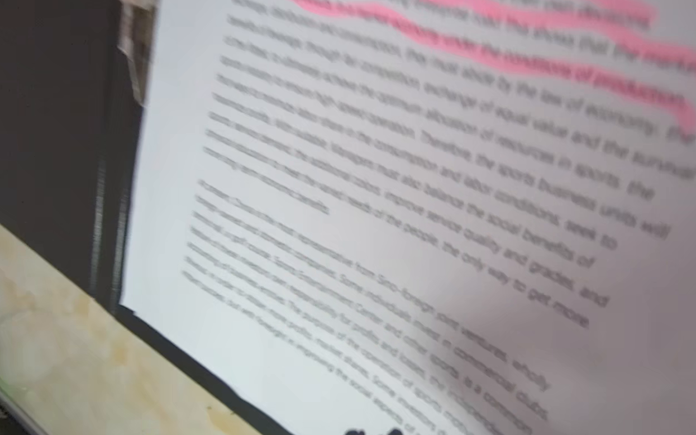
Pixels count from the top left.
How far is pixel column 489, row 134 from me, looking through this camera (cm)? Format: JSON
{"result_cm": 10.0}

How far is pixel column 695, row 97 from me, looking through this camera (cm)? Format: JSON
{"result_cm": 7.8}

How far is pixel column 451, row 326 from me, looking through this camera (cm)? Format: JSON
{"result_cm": 11.1}

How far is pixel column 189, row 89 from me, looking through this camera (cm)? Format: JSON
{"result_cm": 15.3}

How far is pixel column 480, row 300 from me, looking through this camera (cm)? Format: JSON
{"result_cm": 10.6}

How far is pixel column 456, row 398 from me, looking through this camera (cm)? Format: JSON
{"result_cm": 11.3}

